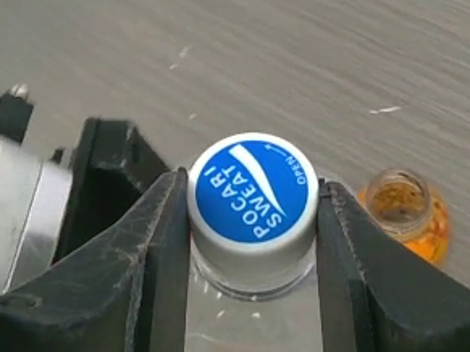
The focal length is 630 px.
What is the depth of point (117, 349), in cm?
7.5
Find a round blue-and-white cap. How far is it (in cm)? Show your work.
Pixel: (254, 186)
Edges: (252, 133), (252, 289)
Span in the image = 289 - 133 = 156 px
Physical span ~ 3.5 cm
Depth = focal length * physical span / span in the image = 630 * 3.5 / 156 = 14.1 cm
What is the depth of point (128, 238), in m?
0.103
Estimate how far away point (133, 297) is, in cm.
8.5
